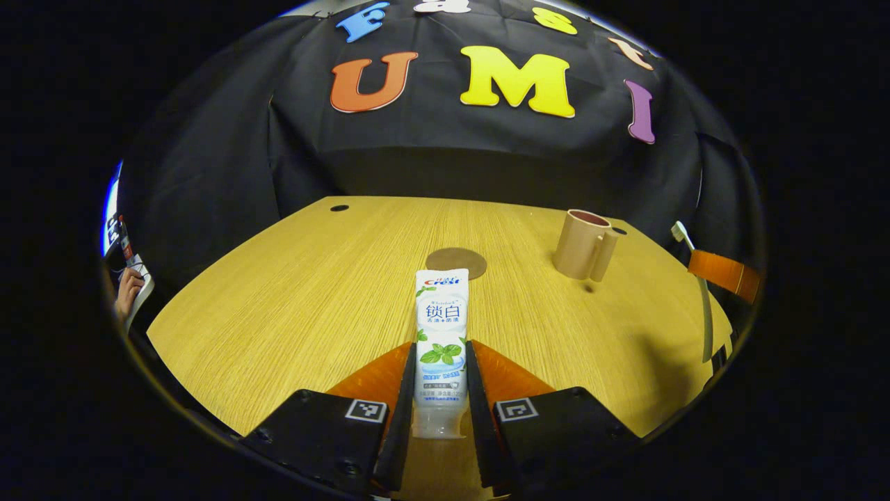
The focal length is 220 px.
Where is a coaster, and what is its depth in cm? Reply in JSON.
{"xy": [452, 258], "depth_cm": 33.6}
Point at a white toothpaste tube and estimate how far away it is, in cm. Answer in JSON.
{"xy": [443, 286], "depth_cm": 13.9}
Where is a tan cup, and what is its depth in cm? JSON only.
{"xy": [588, 239], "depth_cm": 25.6}
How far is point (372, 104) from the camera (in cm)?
48.5
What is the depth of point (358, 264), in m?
0.307
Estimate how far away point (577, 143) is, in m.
0.488
